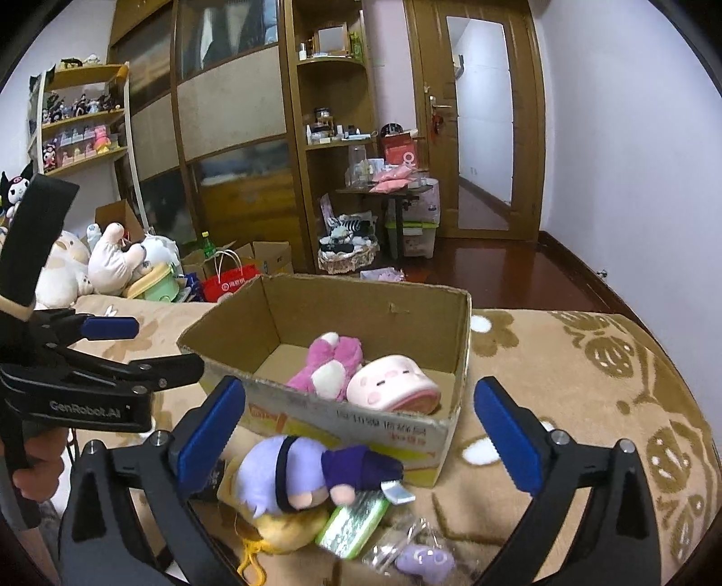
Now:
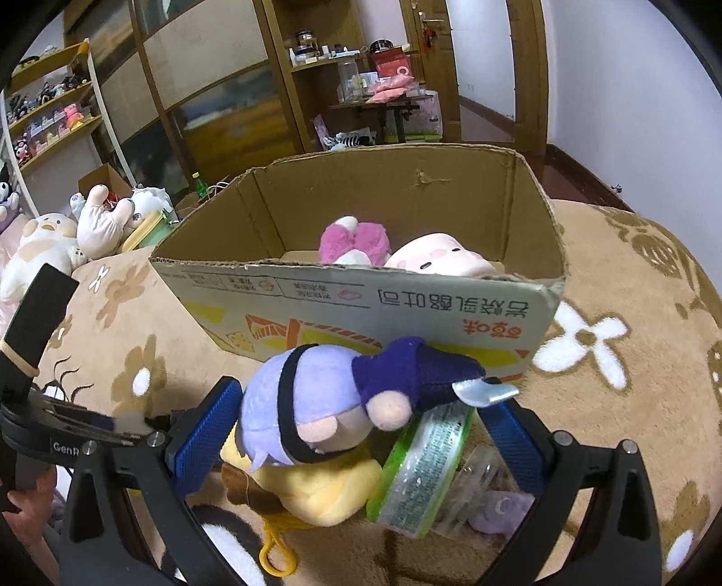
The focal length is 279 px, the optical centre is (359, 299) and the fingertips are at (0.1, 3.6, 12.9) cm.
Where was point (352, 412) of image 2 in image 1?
[320, 490]
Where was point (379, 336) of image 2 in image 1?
[338, 433]
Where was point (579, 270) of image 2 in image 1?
[523, 382]
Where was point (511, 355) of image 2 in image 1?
[423, 455]
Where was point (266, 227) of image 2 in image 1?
[268, 326]
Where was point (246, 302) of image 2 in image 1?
[251, 395]
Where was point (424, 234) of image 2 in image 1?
[387, 354]
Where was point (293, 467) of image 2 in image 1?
[280, 516]
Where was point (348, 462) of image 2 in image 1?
[311, 513]
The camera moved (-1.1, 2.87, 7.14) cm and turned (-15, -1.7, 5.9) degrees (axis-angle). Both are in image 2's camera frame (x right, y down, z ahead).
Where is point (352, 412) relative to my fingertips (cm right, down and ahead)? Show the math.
Match in image 1: (320, 490)
Lens distortion: too large to triangulate
Estimated depth: about 9.7 cm
Right of the camera: about -0.3 cm
Down from the camera: about 4.2 cm
From the fingertips = (right, down, depth) - fingertips = (-0.3, 4.2, 9.7) - (0.1, 3.6, 12.9) = (-0.4, 0.6, -3.2) cm
Between the fingers? maybe
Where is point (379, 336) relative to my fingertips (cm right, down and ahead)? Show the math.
Match in image 1: (338, 433)
Lens distortion: small
With the camera's turn undone = (338, 433) rotated by (15, 1.7, -5.9) degrees = (357, 352)
Parallax in x = 357 - 379 = -22 px
Pixels from centre = 357 - 359 = -2 px
Depth = (focal length * move right - pixels from centre * move ahead) / parallax = (279 * (-1.1) - (-2) * 7.14) / (-22) = (-306.9 - (-14.28)) / (-22) = -292.62 / (-22) = 13.3 cm
Right of the camera = (x - centre x) * depth / focal length = (379 - 359) * 13.3 / 279 = 1.0 cm
Down from the camera = (y - centre y) * depth / focal length = (336 - 299) * 13.3 / 279 = 1.8 cm
From the fingertips = (right, down, depth) - fingertips = (1.0, 1.8, 13.3) - (0.1, 3.6, 12.9) = (0.9, -1.8, 0.4) cm
Between the fingers? maybe
